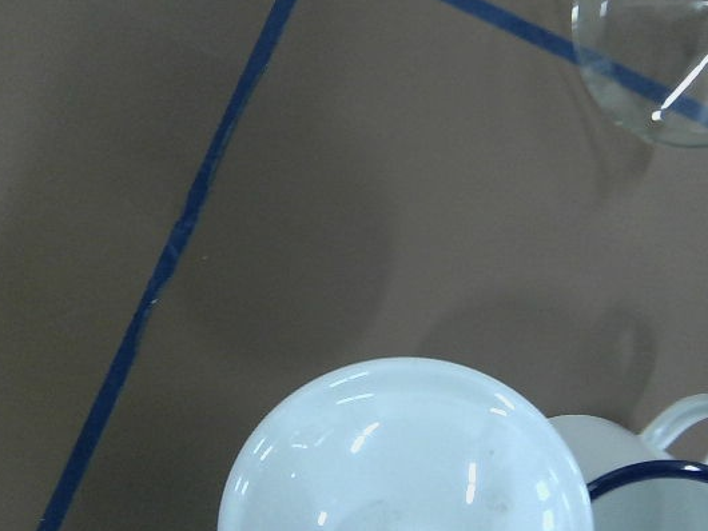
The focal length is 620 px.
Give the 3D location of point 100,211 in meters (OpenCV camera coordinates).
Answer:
(-0.126, -0.027, 0.314)

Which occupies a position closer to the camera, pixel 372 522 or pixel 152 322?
pixel 372 522

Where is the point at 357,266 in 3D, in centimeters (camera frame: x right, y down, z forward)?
(0.2, 0.0, 31.4)

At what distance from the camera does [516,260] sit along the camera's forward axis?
0.314 meters

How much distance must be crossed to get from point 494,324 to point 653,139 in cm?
12.4

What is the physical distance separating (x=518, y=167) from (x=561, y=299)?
0.071m

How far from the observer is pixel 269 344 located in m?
0.313

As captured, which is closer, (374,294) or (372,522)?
(372,522)

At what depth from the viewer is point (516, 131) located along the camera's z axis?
314 millimetres

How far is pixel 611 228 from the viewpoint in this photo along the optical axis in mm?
314

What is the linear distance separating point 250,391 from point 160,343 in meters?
0.051

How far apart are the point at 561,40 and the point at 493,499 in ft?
0.784

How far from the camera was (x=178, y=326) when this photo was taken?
31.3 cm

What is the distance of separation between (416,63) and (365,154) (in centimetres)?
5.2

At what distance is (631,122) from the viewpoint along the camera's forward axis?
315 millimetres

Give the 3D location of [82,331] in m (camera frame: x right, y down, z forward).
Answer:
(-0.136, 0.033, 0.313)

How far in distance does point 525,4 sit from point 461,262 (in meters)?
0.134

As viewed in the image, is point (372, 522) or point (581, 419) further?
point (581, 419)

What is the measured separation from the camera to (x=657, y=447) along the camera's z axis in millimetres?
279

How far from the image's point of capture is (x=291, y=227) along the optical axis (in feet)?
1.029

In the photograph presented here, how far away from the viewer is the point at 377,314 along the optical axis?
314 millimetres
